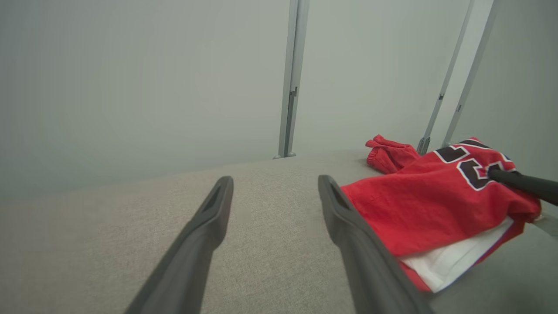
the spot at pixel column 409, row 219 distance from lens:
25 centimetres.
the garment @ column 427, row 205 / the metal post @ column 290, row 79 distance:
65 centimetres.
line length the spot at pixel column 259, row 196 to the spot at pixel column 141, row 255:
17 centimetres.
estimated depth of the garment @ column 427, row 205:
24 centimetres.
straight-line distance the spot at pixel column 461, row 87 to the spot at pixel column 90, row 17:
155 centimetres.
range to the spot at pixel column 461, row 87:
110 centimetres.
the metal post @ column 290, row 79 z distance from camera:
77 centimetres.
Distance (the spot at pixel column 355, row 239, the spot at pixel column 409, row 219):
22 centimetres.
